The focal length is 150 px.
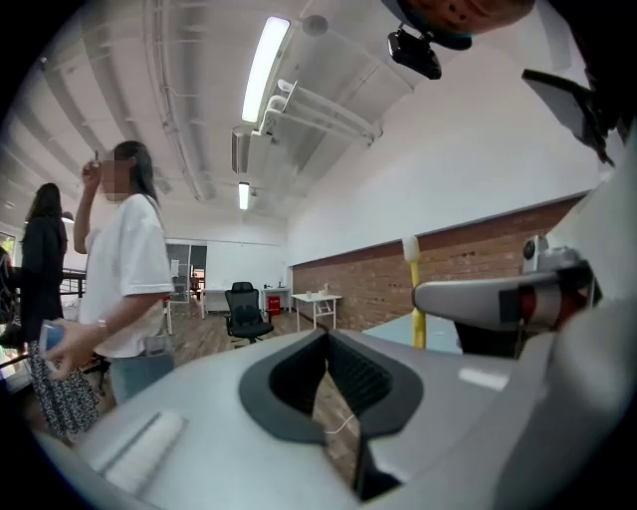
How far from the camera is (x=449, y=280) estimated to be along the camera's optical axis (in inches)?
39.59

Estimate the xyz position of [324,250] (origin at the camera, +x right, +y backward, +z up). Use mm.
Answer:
(63, -2630, 68)

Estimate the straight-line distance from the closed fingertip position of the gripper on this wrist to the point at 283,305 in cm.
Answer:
461.4

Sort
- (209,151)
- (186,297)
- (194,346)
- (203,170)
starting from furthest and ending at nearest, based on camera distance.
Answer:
1. (186,297)
2. (203,170)
3. (209,151)
4. (194,346)

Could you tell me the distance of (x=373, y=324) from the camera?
1.704m

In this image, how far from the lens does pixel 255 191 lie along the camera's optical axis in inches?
118.63

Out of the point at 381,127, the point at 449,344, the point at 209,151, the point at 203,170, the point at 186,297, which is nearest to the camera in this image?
the point at 449,344

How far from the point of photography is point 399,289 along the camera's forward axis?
1438mm

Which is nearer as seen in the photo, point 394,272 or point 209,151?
point 394,272

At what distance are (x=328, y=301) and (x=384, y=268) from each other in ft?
3.858

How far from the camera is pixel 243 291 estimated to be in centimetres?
213.1

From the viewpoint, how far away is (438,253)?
110.7 centimetres

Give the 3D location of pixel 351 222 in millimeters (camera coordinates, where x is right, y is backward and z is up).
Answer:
(414, -1996, 432)

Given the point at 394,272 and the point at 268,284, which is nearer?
the point at 394,272

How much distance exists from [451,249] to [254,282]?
4491 millimetres

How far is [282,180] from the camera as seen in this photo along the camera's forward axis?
10.391ft

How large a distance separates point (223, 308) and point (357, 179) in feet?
14.895

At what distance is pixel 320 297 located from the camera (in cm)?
231.3

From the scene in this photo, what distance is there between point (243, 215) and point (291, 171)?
2.397m

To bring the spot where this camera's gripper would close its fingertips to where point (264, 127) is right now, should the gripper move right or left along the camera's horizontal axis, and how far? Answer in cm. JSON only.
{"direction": "left", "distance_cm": 66.3}

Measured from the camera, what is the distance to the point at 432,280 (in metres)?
1.138

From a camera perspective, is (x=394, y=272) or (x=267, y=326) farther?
(x=267, y=326)

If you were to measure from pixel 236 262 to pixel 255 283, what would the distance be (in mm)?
836

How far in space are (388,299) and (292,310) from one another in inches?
130.74

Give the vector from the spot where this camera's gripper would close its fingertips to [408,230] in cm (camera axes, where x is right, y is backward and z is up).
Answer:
(78.6, -114.2, 27.0)

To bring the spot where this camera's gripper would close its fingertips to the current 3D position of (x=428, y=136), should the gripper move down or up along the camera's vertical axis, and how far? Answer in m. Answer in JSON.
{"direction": "up", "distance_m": 1.122}

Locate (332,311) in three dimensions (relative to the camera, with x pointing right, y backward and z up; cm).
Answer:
(19.0, -238.6, -94.0)
